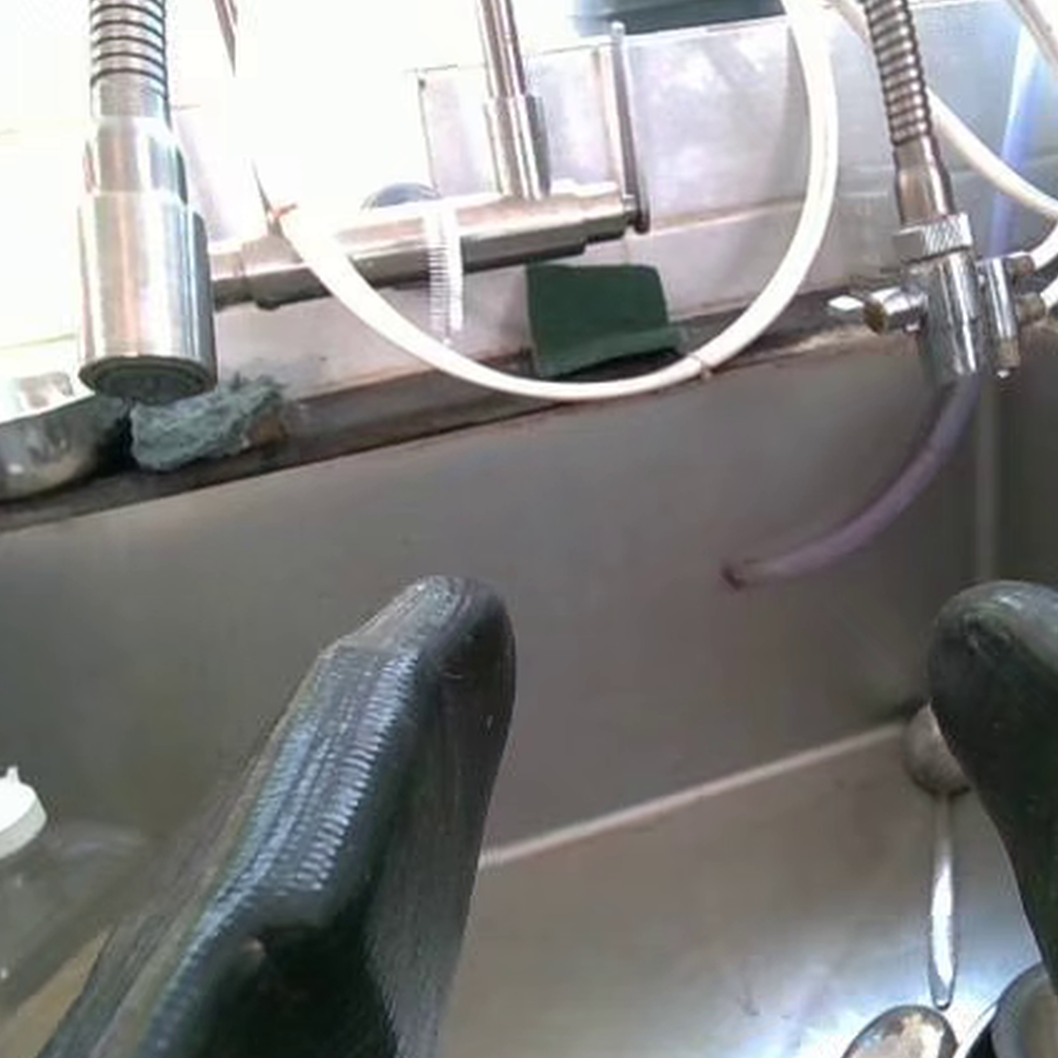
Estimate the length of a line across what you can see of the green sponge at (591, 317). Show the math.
True size: about 6.0 cm
Edges: (532, 322), (666, 312)
Size in pixels = sqrt((666 - 532)^2 + (322 - 312)^2) = 134 px
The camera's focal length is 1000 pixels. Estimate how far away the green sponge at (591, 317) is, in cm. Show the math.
Distance from the camera = focal length * true size / size in pixels = 1000 * 6.0 / 134 = 44.8 cm
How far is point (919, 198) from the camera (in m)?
0.313
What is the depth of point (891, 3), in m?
0.299
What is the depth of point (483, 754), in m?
0.091
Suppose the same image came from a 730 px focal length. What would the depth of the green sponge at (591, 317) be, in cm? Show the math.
Distance from the camera = focal length * true size / size in pixels = 730 * 6.0 / 134 = 32.7 cm
